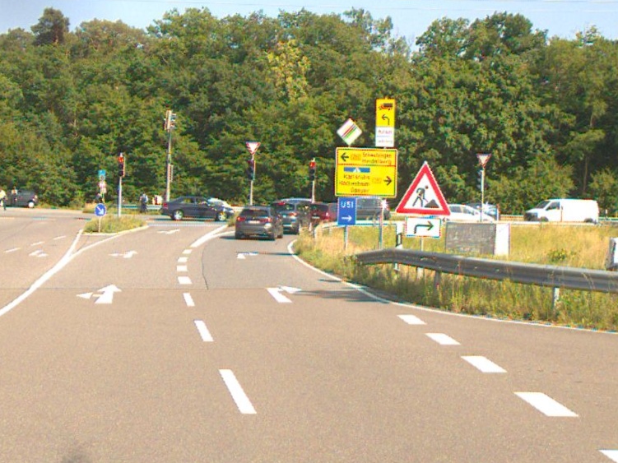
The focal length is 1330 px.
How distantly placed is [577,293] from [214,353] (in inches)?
307

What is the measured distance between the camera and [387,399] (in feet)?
36.6

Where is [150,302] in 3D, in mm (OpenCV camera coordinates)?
(-2701, 1146, 22535)

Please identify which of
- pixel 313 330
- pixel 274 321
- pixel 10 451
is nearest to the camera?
pixel 10 451

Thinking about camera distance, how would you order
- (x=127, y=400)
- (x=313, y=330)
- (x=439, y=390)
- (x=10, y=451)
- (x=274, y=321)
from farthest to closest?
(x=274, y=321) → (x=313, y=330) → (x=439, y=390) → (x=127, y=400) → (x=10, y=451)

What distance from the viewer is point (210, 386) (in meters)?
11.7

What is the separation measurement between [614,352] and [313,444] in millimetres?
7271

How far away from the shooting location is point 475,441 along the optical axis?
9.13 meters

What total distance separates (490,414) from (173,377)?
3283 millimetres

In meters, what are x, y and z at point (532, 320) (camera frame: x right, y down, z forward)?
(3.24, 1.23, 19.51)

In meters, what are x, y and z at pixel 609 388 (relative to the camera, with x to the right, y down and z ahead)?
(2.68, 1.34, 12.02)

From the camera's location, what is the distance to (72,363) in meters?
13.2

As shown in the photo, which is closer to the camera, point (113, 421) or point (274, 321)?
point (113, 421)

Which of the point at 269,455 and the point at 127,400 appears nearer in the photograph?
the point at 269,455

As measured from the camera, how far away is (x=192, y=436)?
9.01m

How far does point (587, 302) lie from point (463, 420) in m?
9.95

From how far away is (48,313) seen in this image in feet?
64.2

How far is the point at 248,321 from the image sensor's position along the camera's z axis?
18701mm

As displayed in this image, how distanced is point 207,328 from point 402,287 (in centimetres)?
795

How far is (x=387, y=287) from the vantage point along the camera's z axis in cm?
2607

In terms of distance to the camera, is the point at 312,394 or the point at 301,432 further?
the point at 312,394

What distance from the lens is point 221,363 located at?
1350 cm

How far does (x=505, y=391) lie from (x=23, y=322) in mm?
8345
